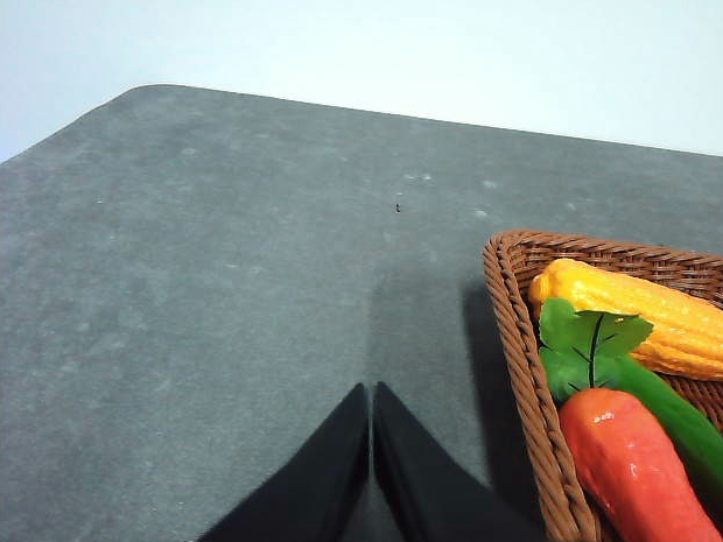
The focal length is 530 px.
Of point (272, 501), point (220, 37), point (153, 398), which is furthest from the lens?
point (220, 37)

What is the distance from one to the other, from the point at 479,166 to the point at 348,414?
527 millimetres

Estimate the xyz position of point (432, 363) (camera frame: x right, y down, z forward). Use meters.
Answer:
(0.042, 0.055, 0.313)

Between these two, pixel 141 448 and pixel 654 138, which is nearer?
pixel 141 448

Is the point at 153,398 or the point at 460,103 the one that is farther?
the point at 460,103

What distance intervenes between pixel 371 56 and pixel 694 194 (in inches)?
16.61

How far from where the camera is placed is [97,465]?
0.772ft

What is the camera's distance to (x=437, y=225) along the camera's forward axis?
1.518 ft

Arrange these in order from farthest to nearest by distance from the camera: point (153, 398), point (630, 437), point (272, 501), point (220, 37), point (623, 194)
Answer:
point (220, 37) → point (623, 194) → point (153, 398) → point (630, 437) → point (272, 501)

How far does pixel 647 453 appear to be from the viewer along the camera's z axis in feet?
0.693

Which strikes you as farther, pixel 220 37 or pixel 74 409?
pixel 220 37

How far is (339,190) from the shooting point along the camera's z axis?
0.500 metres

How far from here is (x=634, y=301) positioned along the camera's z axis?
281 mm

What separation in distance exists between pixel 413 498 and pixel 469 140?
2.075 ft

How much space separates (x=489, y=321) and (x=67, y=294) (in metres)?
0.267

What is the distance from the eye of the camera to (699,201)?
1.886 feet

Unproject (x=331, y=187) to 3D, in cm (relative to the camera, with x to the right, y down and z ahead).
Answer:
(-2.8, -8.0, 50.6)

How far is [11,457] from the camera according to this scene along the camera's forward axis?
0.234 meters

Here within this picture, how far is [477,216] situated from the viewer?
485 millimetres

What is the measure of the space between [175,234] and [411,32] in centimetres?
43.3

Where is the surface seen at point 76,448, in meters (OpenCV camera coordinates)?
(-0.127, 0.079, 0.242)

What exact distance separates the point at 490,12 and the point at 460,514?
27.20 inches

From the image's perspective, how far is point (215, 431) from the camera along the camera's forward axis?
0.257 metres
